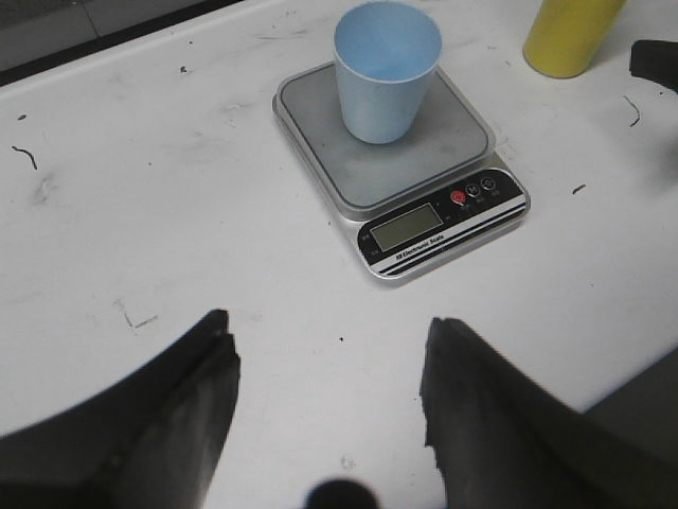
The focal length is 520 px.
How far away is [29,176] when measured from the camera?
1.441 feet

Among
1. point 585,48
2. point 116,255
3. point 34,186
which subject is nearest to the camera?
point 116,255

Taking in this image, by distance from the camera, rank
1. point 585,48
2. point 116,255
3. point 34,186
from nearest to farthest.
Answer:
point 116,255 → point 34,186 → point 585,48

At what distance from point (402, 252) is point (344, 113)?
115 mm

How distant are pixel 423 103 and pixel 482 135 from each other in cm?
5.6

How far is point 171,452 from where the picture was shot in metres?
0.081

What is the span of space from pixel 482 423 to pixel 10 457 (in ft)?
0.231

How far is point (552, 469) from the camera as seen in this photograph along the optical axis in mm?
69

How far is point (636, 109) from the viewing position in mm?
486

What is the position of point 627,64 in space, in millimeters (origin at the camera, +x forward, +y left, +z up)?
(514, -282, 164)

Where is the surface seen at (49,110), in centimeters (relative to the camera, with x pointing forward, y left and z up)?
(47.2, 26.2, 10.8)

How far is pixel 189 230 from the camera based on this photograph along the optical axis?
418 mm

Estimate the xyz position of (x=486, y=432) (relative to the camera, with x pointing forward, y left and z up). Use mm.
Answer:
(88, -25, -34)

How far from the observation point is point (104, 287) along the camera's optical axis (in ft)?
1.293

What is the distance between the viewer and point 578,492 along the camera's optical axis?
63 millimetres

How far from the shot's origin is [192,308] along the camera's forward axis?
388 millimetres

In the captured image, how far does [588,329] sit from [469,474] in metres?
0.334

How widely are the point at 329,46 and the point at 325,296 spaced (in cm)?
26.4

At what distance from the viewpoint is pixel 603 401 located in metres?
0.362

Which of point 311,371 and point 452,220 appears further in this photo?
point 452,220

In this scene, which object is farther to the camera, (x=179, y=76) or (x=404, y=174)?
(x=179, y=76)

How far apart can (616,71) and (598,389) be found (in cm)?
31.5
